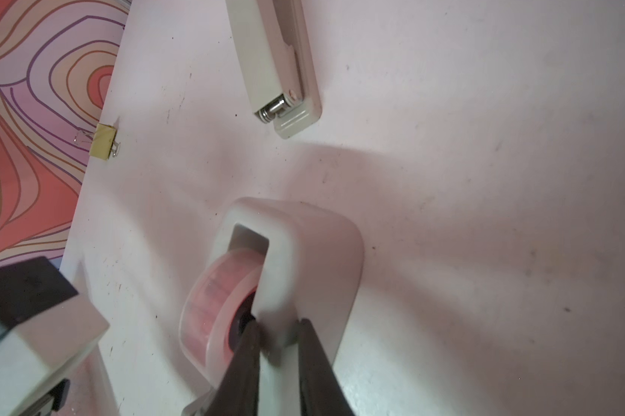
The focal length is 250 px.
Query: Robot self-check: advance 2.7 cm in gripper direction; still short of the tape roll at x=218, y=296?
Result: no
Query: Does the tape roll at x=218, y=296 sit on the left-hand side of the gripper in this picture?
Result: yes
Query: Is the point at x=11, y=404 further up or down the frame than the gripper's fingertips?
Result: down
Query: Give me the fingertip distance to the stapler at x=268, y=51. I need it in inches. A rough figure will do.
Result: about 5 in
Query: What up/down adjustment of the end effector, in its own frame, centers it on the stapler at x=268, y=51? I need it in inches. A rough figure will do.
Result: 4 in up
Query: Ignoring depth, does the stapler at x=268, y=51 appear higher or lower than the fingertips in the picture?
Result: higher
